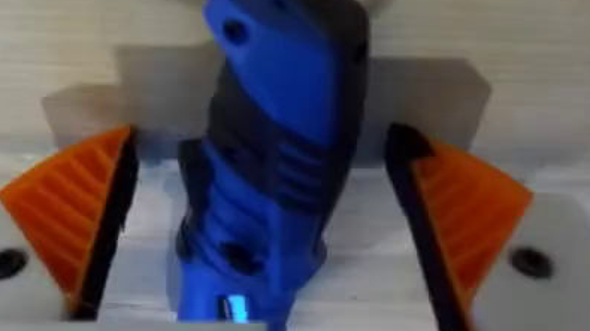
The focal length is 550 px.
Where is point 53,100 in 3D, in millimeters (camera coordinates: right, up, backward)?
(-84, 22, -182)

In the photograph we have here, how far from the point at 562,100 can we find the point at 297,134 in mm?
95

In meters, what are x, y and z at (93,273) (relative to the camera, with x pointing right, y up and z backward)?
(-0.056, -0.030, -0.151)

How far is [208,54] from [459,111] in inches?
3.56

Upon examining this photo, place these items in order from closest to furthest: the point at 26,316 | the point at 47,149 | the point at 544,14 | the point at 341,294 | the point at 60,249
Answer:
the point at 26,316
the point at 60,249
the point at 544,14
the point at 47,149
the point at 341,294

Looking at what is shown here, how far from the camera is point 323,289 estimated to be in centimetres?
27.5

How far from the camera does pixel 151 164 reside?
20.7cm

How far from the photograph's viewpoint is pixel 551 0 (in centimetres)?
16.7

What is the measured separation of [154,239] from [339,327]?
4.63 inches

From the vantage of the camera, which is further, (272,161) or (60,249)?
(272,161)

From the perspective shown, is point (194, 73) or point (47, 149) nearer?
point (194, 73)

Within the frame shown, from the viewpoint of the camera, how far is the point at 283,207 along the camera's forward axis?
0.190m

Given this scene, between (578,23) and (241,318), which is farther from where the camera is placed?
(241,318)

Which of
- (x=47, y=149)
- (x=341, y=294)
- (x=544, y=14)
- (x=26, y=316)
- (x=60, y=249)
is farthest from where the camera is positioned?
(x=341, y=294)

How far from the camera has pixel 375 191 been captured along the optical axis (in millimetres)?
225

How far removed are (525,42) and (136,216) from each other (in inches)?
6.35

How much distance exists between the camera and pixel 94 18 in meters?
0.161

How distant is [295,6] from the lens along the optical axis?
164mm

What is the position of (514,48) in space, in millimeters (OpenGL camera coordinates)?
(70, 38, -179)

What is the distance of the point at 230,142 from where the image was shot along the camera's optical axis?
174mm

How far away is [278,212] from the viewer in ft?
0.624

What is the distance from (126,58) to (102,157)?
34 mm

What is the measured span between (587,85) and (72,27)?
0.172 meters
